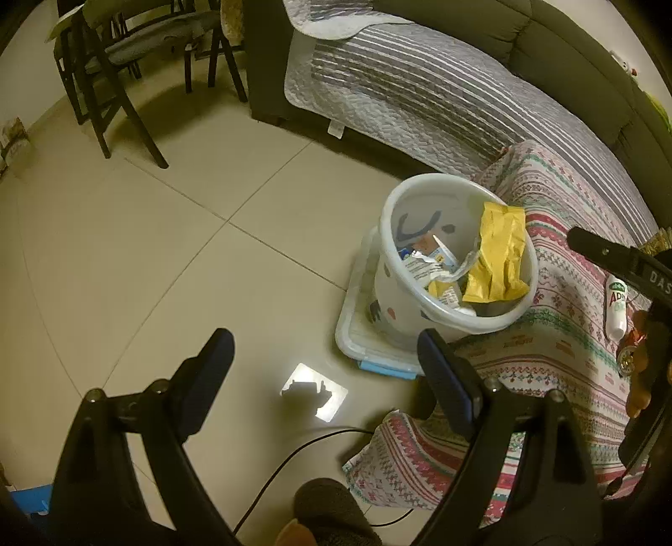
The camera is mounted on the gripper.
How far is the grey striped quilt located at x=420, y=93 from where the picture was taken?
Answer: 17.1 in
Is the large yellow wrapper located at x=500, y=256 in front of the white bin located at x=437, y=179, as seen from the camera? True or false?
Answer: True
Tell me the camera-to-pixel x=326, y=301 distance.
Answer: 20.0 in
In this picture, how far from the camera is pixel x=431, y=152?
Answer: 21.3 in
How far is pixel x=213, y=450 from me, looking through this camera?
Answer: 13.8 in
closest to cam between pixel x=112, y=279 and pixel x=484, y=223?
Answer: Pixel x=484, y=223
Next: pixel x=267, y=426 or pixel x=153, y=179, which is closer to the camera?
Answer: Pixel x=267, y=426
